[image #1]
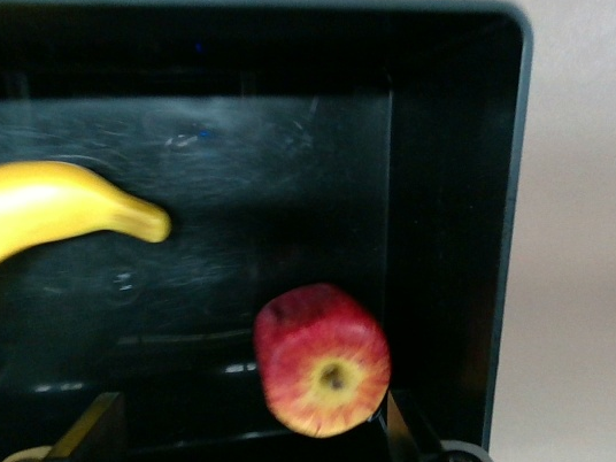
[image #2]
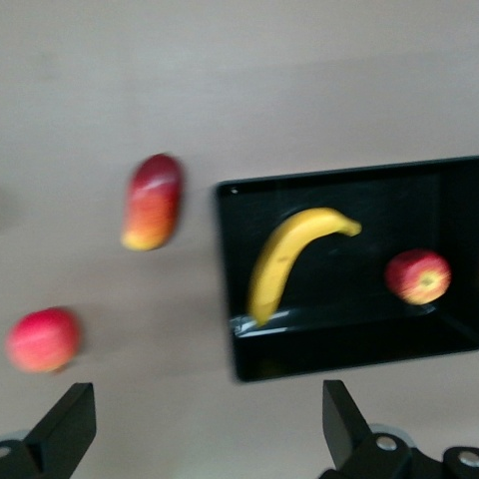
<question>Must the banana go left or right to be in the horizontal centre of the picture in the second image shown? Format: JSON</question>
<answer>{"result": "left"}</answer>
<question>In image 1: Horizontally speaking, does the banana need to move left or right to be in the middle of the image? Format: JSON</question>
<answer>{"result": "right"}</answer>
